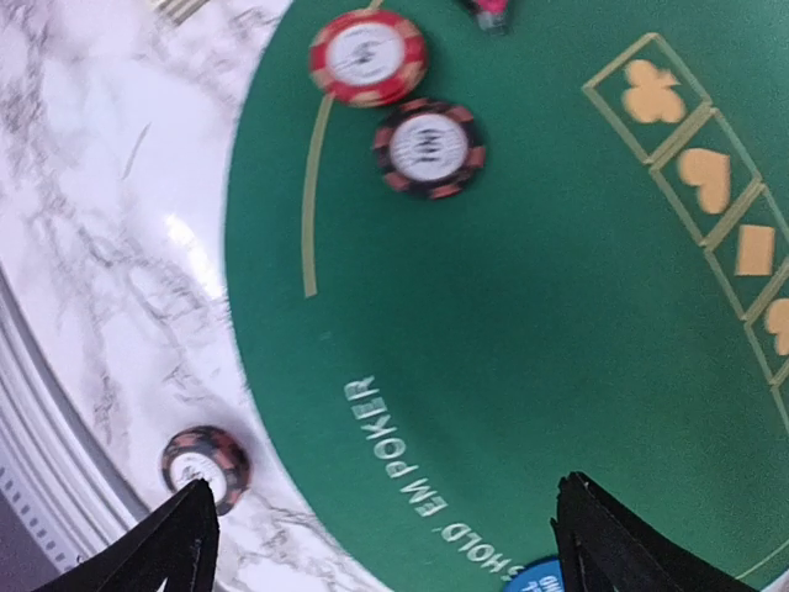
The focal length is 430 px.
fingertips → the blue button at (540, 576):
134 millimeters.
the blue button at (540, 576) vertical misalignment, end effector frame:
Down: 108 millimeters.
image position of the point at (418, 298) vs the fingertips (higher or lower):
Higher.
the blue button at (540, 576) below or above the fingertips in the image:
Below.
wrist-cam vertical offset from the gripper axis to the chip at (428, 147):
Up: 70 millimeters.
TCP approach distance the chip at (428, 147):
99 millimeters.
